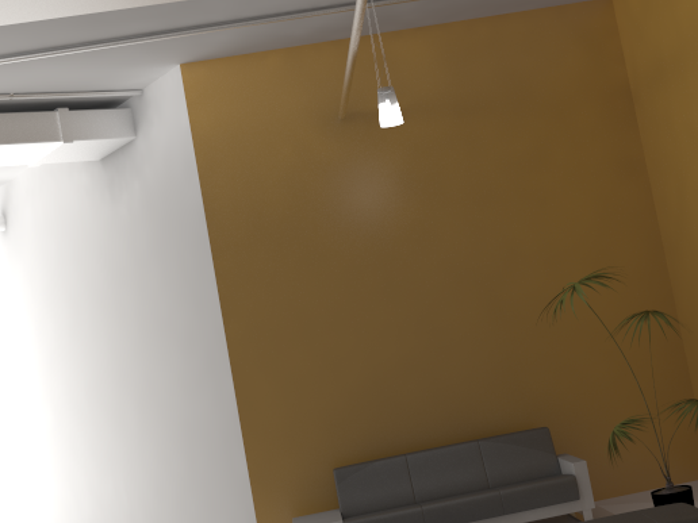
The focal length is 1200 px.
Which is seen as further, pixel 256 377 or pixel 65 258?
pixel 65 258

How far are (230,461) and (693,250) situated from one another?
445 cm

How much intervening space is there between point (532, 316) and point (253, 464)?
2.78 m

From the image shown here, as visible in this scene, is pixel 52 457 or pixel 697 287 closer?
pixel 697 287

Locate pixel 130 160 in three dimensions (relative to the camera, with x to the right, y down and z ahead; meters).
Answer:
(-2.14, -1.00, 11.91)

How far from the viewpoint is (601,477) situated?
1066cm

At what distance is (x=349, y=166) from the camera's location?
425 inches

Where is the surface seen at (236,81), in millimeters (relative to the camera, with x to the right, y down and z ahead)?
(-1012, -1619, 10802)

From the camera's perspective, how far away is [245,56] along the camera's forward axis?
35.5 ft

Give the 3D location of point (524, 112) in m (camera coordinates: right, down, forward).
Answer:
(1.61, -1.37, 10.89)

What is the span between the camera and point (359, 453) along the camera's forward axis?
34.8 ft

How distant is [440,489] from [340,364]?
1420mm

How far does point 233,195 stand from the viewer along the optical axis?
10724 mm

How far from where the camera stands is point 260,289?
35.0 feet

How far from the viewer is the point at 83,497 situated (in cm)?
1401

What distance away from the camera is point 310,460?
1057cm

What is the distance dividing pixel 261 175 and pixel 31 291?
5138 millimetres

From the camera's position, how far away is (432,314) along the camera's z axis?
1071 cm

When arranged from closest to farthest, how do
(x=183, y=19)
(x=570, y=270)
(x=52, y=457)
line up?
(x=183, y=19) → (x=570, y=270) → (x=52, y=457)

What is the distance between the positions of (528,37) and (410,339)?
2997 millimetres

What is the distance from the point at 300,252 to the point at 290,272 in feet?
0.67

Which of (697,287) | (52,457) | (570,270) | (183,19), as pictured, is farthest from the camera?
(52,457)
